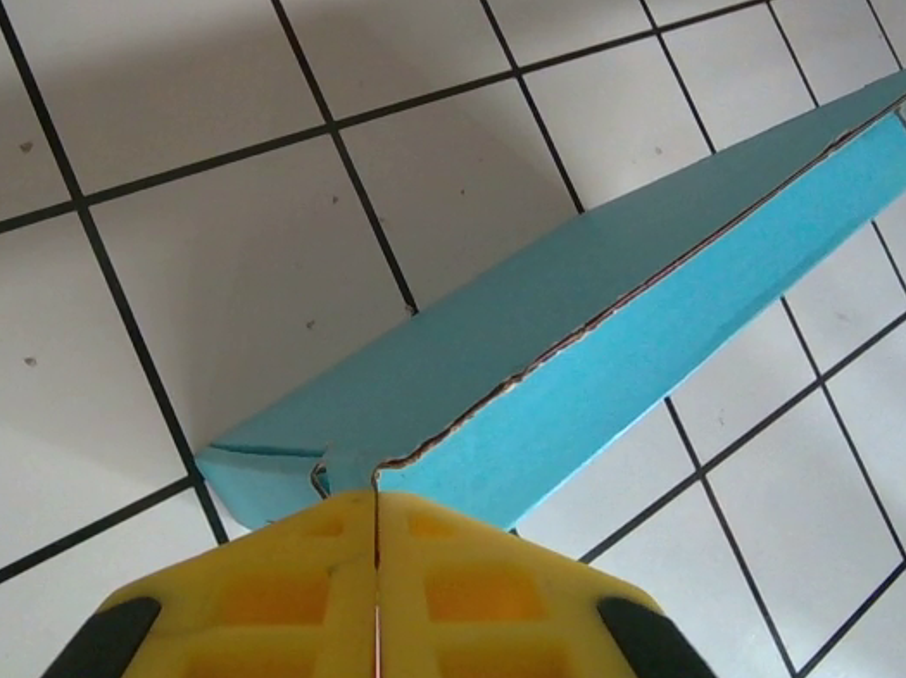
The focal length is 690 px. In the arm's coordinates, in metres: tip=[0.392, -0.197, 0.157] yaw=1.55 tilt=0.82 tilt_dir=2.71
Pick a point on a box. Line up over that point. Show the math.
Box: at (644, 326)
Where the gripper would land: (212, 492)
Gap right in the picture ≈ 0.065 m
Gap up in the picture ≈ 0.035 m
Picture right, in the arm's axes = (cos(yaw), sin(yaw)) = (cos(1.55), sin(1.55)) = (0.021, 1.000)
Picture up, in the arm's axes = (-sin(yaw), cos(yaw)) = (-1.000, 0.021)
Move = gap right * picture right + gap up * picture up = 0.065 * (0.021, 1.000) + 0.035 * (-1.000, 0.021) = (-0.034, 0.066) m
New position = tip + move = (0.392, -0.197) + (-0.034, 0.066) = (0.358, -0.131) m
Distance to move = sqrt((-0.034)^2 + 0.066^2) = 0.074 m
Lined up already (within 0.02 m)? 0.074 >= 0.02, so no
